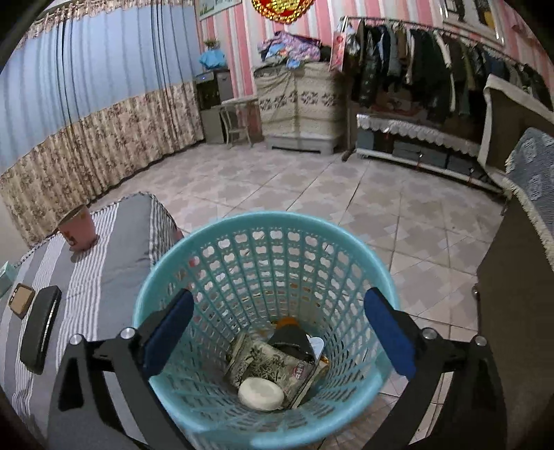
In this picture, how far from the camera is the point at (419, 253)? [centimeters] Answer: 81.8 centimeters
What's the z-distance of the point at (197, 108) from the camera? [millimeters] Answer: 2483 millimeters
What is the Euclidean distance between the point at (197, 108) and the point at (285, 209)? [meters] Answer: 2.324 meters
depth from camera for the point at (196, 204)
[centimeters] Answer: 134.9 centimeters
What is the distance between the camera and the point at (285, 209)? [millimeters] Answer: 1189 millimeters
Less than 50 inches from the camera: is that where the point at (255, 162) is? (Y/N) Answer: N
